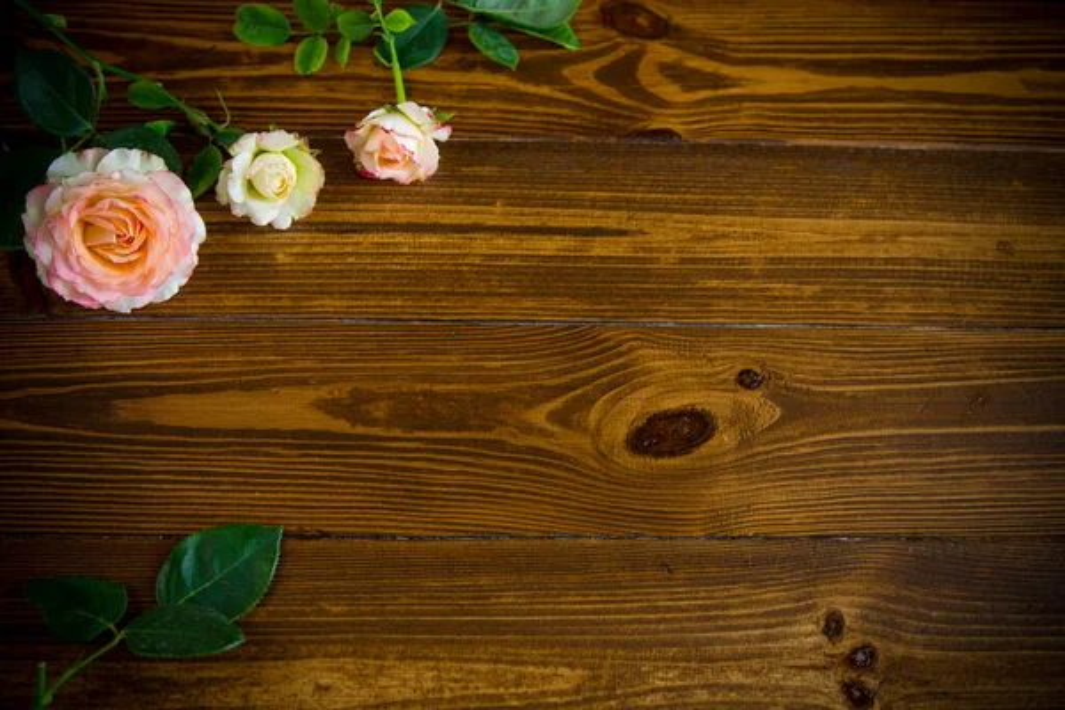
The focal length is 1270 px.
In camera coordinates, the green leaf at pixel (220, 568) has a depth of 24 inches.
The white rose at pixel (270, 178) lies at roughly 23 inches from the camera.
A string stretched from the white rose at pixel (270, 178) to the green leaf at pixel (220, 568) would measure 7 inches.
Between point (315, 87) and the pink rose at pixel (112, 229), the one lying at greater depth is point (315, 87).
The camera is separated from point (554, 242) by 25 inches.
Taking depth into account, the pink rose at pixel (112, 229) and point (146, 583) are 7 inches apart.
Between point (432, 27) and point (315, 87), the distance is 3 inches.
In this image, the depth of point (432, 27) is roughly 25 inches.
